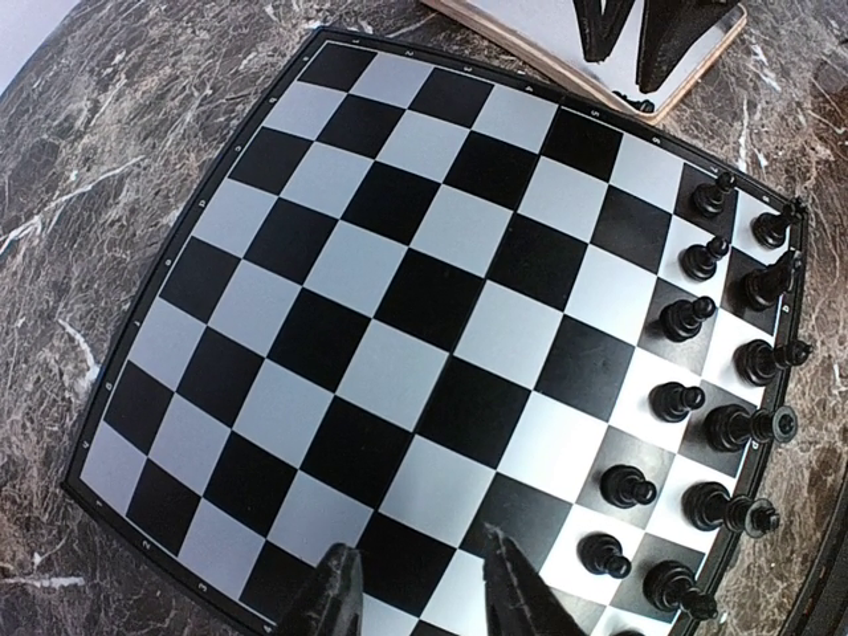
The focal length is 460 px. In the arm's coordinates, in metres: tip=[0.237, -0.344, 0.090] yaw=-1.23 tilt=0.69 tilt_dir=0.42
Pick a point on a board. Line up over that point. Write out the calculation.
Board: pixel (387, 350)
Where the gripper would land: (434, 518)
Offset right in the image: about -0.016 m
Offset up in the image: about 0.062 m
Image right, in the arm's axes = (cos(yaw), sin(yaw)) = (cos(-1.23), sin(-1.23)) = (0.334, -0.942)
Image up, in the arm's axes = (-sin(yaw), cos(yaw)) = (0.942, 0.334)
Move = offset right * image right + offset up * image up = -0.016 * (0.334, -0.942) + 0.062 * (0.942, 0.334) = (0.053, 0.036) m
Goal = tip + move = (0.237, -0.344) + (0.053, 0.036) = (0.290, -0.308) m
Length of the move = sqrt(0.053^2 + 0.036^2) = 0.064 m
Lined up to begin with (within 0.02 m)? 0.064 >= 0.02, so no
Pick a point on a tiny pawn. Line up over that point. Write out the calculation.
Tiny pawn: pixel (681, 318)
Where the gripper would land: (434, 518)
Offset right in the image: about 0.096 m
Offset up in the image: about 0.068 m
Image right, in the arm's axes = (cos(yaw), sin(yaw)) = (cos(-1.23), sin(-1.23)) = (0.334, -0.942)
Image up, in the arm's axes = (-sin(yaw), cos(yaw)) = (0.942, 0.334)
Move = offset right * image right + offset up * image up = 0.096 * (0.334, -0.942) + 0.068 * (0.942, 0.334) = (0.096, -0.068) m
Goal = tip + move = (0.237, -0.344) + (0.096, -0.068) = (0.333, -0.412) m
Length of the move = sqrt(0.096^2 + (-0.068)^2) = 0.118 m
Lined up to begin with (within 0.02 m)? 0.118 >= 0.02, so no
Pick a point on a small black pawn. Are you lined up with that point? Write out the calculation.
Small black pawn: pixel (672, 400)
Where the gripper would land: (434, 518)
Offset right in the image: about 0.088 m
Offset up in the image: about 0.037 m
Image right, in the arm's axes = (cos(yaw), sin(yaw)) = (cos(-1.23), sin(-1.23)) = (0.334, -0.942)
Image up, in the arm's axes = (-sin(yaw), cos(yaw)) = (0.942, 0.334)
Move = offset right * image right + offset up * image up = 0.088 * (0.334, -0.942) + 0.037 * (0.942, 0.334) = (0.064, -0.071) m
Goal = tip + move = (0.237, -0.344) + (0.064, -0.071) = (0.301, -0.415) m
Length of the move = sqrt(0.064^2 + (-0.071)^2) = 0.096 m
Lined up (within 0.02 m)? 0.096 >= 0.02, so no
